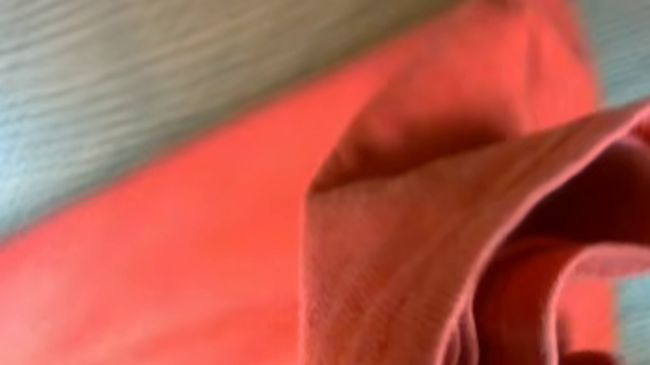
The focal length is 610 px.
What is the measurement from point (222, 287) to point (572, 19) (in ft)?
0.376

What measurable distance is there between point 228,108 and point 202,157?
0.046 feet

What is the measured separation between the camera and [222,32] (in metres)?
0.148

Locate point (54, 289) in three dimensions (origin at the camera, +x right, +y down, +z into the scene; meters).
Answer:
(-0.072, 0.029, 0.167)

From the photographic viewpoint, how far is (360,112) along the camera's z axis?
0.500 feet

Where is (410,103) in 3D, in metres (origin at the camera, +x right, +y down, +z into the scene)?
(0.022, -0.019, 0.151)

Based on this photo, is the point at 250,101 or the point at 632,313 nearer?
the point at 250,101

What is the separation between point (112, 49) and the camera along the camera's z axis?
0.149 meters

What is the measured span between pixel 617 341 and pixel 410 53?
0.116m

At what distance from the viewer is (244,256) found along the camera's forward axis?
0.164m

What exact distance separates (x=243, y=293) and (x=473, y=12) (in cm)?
9.5

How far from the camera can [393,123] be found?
0.152 metres

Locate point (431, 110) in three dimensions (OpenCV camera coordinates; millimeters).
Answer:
(27, -18, 151)

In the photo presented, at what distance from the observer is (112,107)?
0.504 ft

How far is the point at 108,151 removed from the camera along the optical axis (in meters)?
0.157

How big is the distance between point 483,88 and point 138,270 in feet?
0.336

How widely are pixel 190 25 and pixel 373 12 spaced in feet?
0.140

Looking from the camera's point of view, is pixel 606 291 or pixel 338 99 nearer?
pixel 338 99

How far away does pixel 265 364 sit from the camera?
0.567 ft

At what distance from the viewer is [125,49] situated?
0.149 metres

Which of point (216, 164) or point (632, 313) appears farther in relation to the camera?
point (632, 313)
